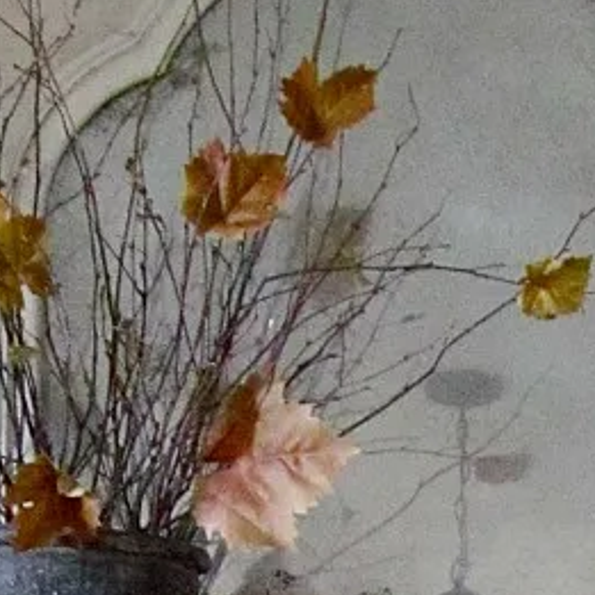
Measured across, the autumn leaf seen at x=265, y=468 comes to 0.4 feet.
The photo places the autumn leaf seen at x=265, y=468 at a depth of 6.4 feet.
